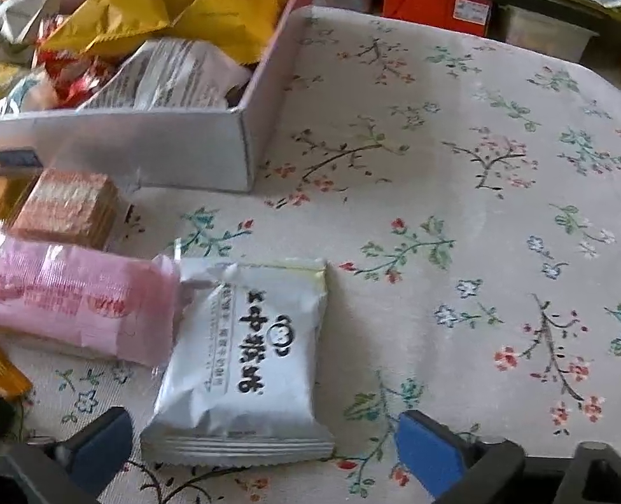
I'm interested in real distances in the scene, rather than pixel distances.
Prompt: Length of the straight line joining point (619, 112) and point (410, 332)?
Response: roughly 25.8 cm

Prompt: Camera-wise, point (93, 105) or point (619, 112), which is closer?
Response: point (93, 105)

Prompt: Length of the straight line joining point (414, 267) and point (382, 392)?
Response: roughly 5.7 cm

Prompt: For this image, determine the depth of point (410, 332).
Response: roughly 17.7 cm

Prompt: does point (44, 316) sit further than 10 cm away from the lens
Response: yes

